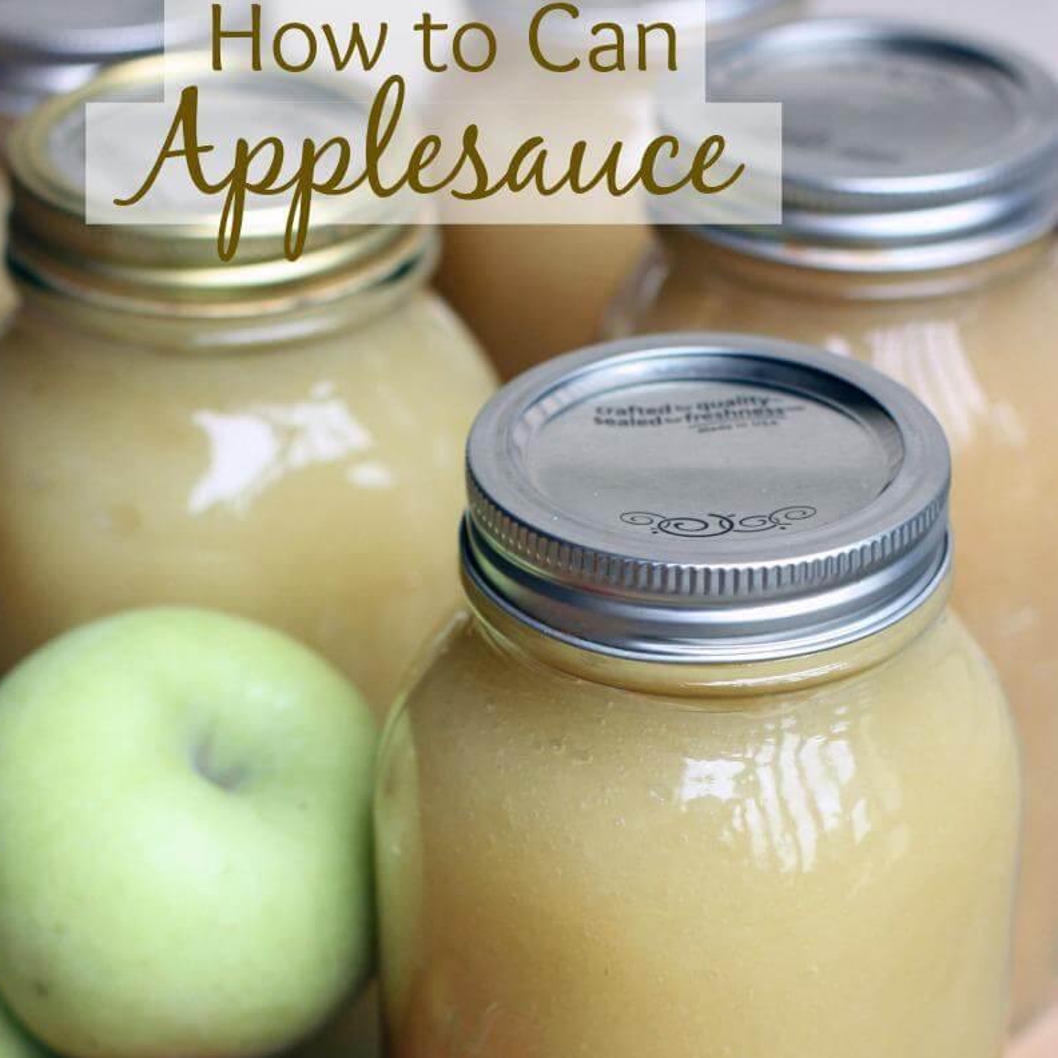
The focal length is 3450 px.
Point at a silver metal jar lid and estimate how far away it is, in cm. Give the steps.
Location: (707, 500)
Opposite edges: (469, 496), (945, 504)
Apparent span = sqrt((945 - 469)**2 + (504 - 496)**2) = 476 px
True span ~ 6.9 cm
Distance from the camera = focal length * true span / apparent span = 3450 * 6.9 / 476 = 50.0 cm
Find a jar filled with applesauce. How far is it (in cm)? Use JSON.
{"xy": [692, 942], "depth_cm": 49.4}
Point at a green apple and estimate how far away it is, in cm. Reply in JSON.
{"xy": [170, 840], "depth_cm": 54.1}
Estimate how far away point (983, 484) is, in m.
0.58
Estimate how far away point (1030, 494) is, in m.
0.58
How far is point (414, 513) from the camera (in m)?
0.60
